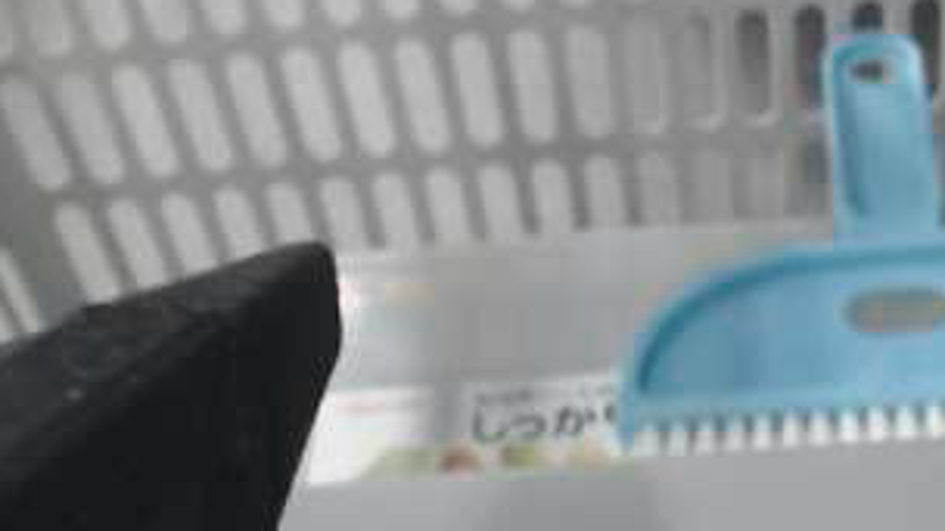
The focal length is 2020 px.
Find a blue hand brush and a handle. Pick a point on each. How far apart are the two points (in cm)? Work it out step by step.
Blue hand brush: at (843, 340), depth ≈ 41.3 cm
Handle: at (871, 72), depth ≈ 47.9 cm
Offset in the image plane ≈ 6.1 cm
Depth offset = 47.9 - 41.3 = 6.6 cm
Total distance = √(offset in the image plane² + depth offset²) = √(6.1² + 6.6²) = 9.0 cm
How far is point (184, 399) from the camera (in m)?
0.121
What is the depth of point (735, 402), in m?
0.402
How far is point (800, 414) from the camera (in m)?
0.402
